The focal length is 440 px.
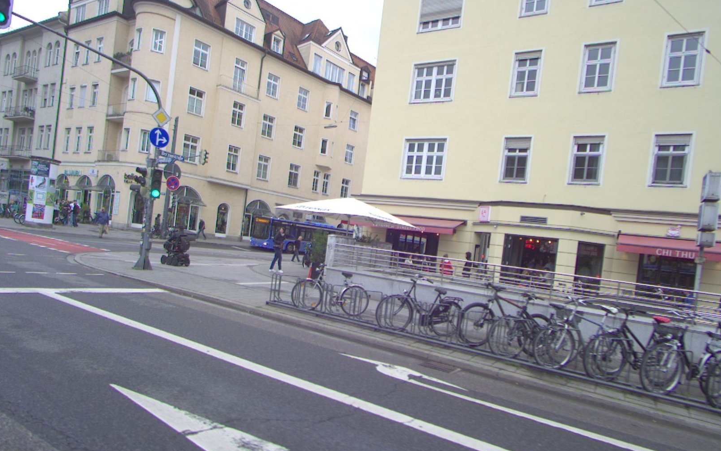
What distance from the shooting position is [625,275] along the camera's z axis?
16919 mm

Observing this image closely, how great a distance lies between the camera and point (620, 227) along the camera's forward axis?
17.2m

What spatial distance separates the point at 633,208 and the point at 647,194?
0.66 m

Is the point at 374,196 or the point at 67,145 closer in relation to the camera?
the point at 374,196

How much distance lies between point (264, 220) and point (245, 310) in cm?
2926

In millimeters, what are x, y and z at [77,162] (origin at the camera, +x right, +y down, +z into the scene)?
(-25244, -5337, 39865)

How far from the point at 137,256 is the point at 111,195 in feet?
70.1

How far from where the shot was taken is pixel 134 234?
3254 centimetres

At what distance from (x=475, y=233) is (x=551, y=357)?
13.8m

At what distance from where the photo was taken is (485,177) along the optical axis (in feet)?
66.4

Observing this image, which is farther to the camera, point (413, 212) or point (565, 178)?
point (413, 212)

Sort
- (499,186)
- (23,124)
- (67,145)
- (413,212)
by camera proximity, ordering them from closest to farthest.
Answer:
(499,186), (413,212), (67,145), (23,124)

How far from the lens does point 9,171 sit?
129 ft

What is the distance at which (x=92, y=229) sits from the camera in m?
31.6

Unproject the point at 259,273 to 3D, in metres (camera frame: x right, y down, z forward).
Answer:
(-3.63, 1.67, 15.76)

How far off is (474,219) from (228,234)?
86.8 feet

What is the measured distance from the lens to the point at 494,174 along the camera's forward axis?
20.0 meters

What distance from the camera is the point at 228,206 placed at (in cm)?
4010

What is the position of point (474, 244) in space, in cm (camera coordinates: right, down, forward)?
(522, 84, 2007)

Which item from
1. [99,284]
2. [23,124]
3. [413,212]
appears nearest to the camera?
[99,284]

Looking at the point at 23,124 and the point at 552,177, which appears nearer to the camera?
the point at 552,177

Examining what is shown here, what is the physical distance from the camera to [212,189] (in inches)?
1525

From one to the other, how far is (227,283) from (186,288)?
6.13 ft
